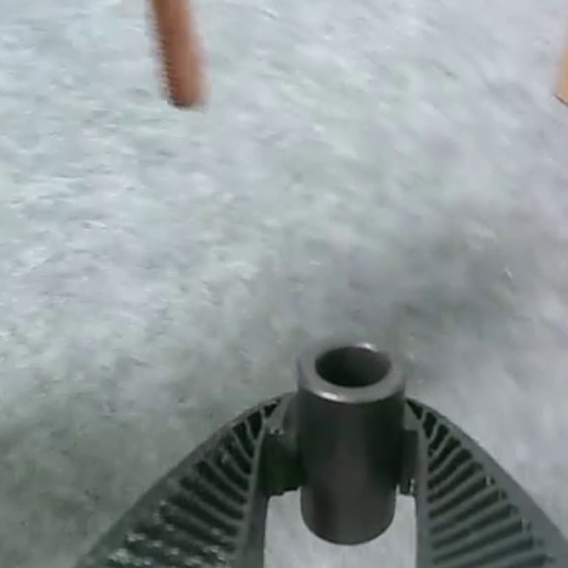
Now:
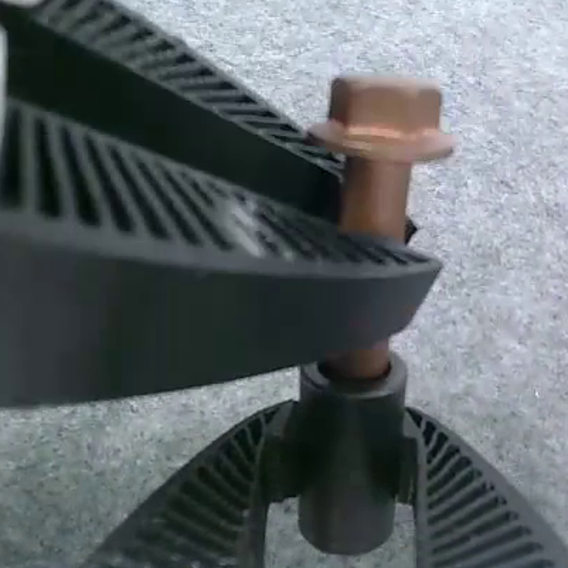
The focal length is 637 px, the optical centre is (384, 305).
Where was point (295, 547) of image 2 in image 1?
hidden
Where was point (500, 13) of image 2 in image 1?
out of view
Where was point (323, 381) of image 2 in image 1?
on the gripper
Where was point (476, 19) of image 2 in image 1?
out of view
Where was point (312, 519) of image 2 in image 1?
on the gripper
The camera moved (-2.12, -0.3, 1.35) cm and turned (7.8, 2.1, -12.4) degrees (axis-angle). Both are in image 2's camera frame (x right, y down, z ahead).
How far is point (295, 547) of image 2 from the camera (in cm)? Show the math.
In image 1: hidden, so can't triangulate
Estimated depth ≈ 20.6 cm
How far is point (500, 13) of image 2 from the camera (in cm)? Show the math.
In image 1: out of view, so can't triangulate
Estimated depth ≈ 43.5 cm
